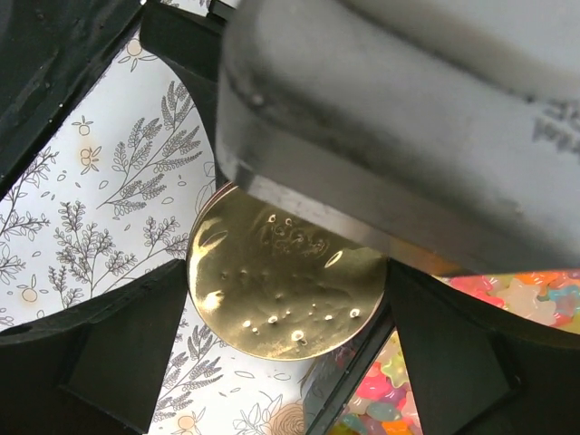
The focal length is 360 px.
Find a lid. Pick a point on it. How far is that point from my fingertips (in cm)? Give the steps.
Where the fingertips would meet: pixel (287, 267), depth: about 14.9 cm
Lid: pixel (281, 281), depth: about 14.4 cm
Ahead = object depth - fingertip depth = 14.4 - 14.9 = -0.5 cm
Right of the fingertips: about -0.2 cm
Down from the fingertips: about 0.5 cm
Distance = sqrt(ahead^2 + right^2 + down^2) = sqrt((-0.5)^2 + (-0.2)^2 + 0.5^2) = 0.7 cm
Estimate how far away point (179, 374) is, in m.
0.230
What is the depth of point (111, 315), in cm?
8.7
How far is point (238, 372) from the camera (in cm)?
23.0
